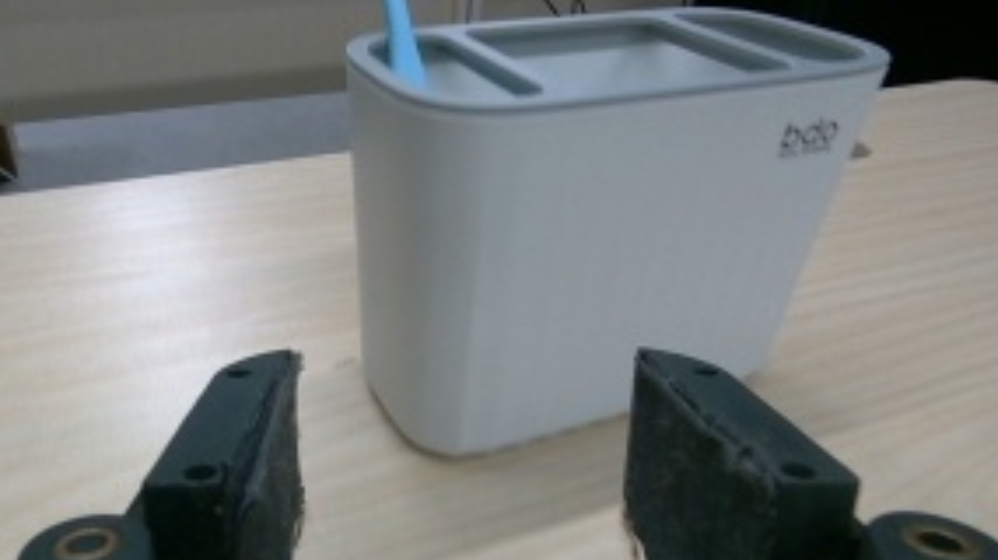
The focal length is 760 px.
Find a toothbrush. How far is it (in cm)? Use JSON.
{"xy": [407, 61], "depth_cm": 19.8}
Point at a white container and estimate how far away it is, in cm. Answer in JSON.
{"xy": [600, 176], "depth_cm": 18.6}
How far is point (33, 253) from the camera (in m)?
0.338
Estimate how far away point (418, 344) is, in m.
0.214
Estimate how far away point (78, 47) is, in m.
1.363
